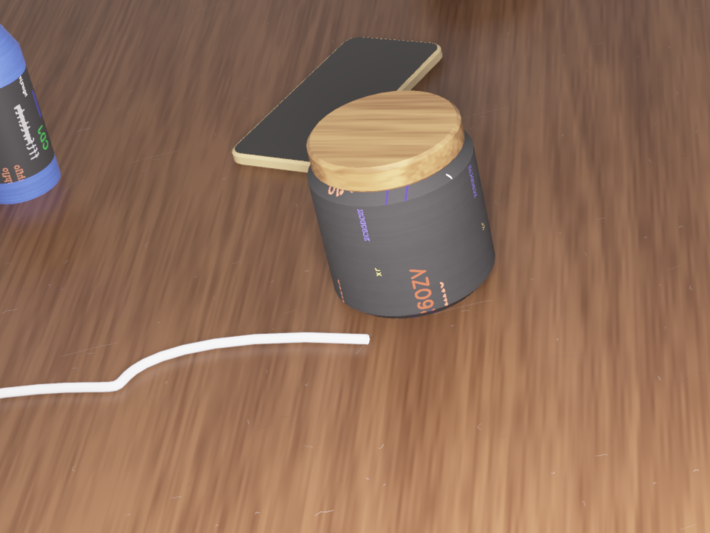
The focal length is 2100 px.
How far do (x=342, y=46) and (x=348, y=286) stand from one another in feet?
1.026

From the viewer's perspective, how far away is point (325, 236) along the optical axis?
1.115m

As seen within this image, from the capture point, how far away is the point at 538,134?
4.118ft

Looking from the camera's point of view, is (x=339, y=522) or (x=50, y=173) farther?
(x=50, y=173)

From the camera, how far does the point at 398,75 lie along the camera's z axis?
4.387 ft

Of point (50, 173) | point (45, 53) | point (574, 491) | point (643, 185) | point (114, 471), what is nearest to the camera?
point (574, 491)

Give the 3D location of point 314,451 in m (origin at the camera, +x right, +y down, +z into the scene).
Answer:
(-0.020, 0.091, 1.037)

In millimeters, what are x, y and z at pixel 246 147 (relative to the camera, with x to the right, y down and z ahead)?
(-67, -73, 1298)

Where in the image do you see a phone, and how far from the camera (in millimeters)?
[330,91], 1338 millimeters

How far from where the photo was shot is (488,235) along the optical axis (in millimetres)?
1125

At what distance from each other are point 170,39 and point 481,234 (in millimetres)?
432

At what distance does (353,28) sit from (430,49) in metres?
0.088

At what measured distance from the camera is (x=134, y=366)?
3.687 ft

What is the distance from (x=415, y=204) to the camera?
3.529 ft

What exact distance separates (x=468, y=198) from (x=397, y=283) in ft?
0.190

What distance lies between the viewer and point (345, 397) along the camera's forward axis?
1.070 m

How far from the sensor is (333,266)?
1124mm

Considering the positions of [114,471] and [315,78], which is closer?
[114,471]
